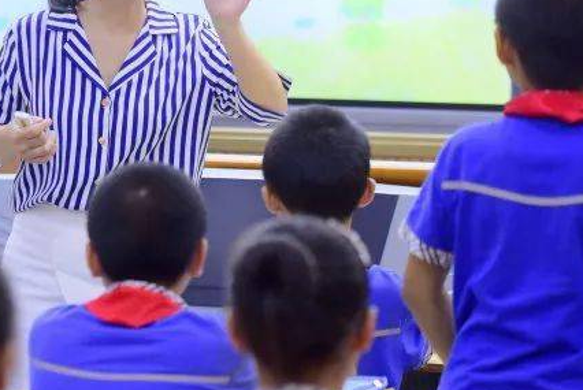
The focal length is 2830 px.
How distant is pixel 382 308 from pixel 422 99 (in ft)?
11.8

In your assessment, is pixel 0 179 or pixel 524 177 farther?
pixel 0 179

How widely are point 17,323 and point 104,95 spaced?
9.11 ft

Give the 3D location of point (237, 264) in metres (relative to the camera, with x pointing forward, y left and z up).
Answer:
(2.94, 0.06, -0.07)

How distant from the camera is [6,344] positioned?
2.40 m

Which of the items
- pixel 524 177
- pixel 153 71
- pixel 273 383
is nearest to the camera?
pixel 273 383

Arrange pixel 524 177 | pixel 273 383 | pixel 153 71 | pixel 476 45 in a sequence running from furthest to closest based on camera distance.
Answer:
pixel 476 45, pixel 153 71, pixel 524 177, pixel 273 383

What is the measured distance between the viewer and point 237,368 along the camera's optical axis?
12.4ft

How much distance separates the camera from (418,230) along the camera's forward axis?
3.76 metres

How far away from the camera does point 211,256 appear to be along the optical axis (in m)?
5.63

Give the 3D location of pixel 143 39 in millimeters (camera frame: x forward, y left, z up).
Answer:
(5269, 277, 291)

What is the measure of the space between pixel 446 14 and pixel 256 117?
312cm

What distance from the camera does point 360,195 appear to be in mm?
4848

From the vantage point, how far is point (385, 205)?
5.76m

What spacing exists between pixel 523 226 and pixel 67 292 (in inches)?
65.2

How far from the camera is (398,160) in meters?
8.20

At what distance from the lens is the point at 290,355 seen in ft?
9.39

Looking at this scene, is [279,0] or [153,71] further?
[279,0]

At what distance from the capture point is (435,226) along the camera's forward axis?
3731 mm

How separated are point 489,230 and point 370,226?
83.6 inches

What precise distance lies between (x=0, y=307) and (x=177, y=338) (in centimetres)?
137

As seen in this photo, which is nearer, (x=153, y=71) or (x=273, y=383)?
(x=273, y=383)

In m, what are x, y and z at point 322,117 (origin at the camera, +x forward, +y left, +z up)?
(4.82, -0.05, 0.13)
